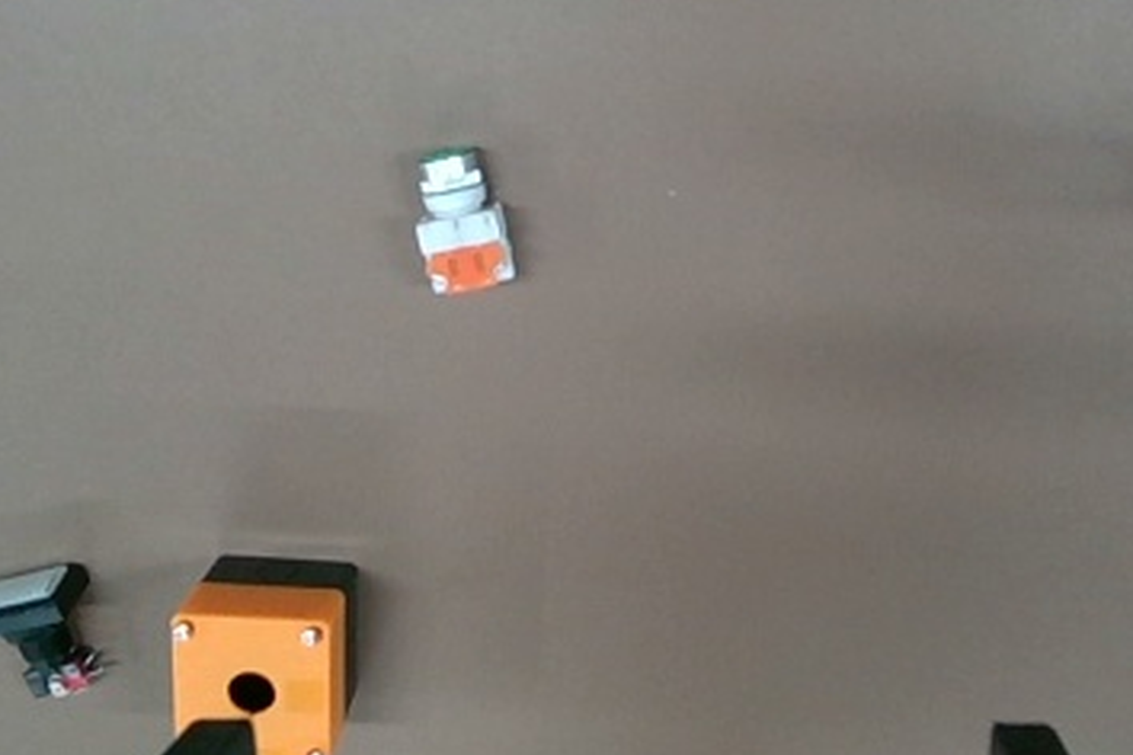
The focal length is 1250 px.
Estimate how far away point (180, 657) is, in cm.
56.4
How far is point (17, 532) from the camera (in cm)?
60.9
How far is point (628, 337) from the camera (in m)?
0.60
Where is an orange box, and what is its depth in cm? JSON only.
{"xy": [260, 638], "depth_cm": 56.3}
